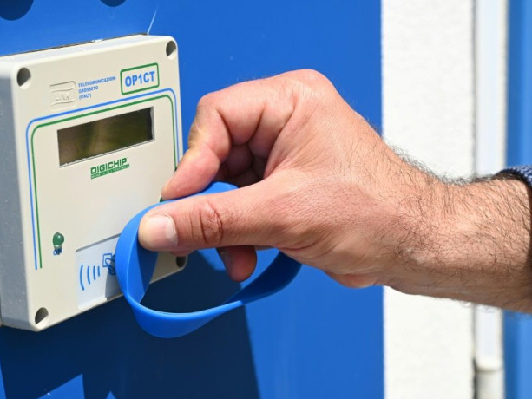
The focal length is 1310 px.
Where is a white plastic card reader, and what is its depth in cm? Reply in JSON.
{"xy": [70, 167], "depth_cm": 53.2}
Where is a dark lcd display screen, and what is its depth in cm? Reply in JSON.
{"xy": [105, 135], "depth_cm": 55.2}
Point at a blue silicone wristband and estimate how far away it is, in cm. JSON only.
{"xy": [185, 323], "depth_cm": 55.8}
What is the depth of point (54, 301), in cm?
53.4
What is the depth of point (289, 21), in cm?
68.5
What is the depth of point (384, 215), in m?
0.633
